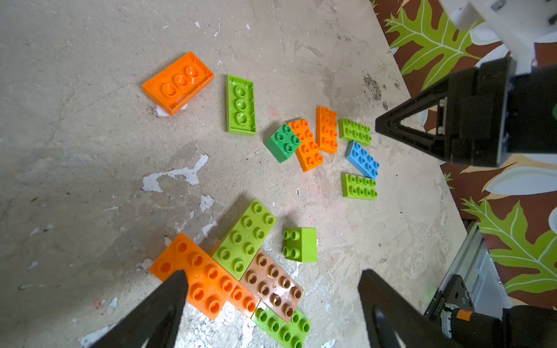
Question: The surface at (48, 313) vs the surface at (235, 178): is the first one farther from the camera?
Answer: No

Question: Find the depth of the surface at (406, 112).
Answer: Approximately 7.7 inches

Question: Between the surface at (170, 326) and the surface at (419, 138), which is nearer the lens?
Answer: The surface at (170, 326)

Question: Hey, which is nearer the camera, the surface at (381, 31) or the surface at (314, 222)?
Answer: The surface at (314, 222)

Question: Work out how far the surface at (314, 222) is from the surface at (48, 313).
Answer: Approximately 9.2 inches

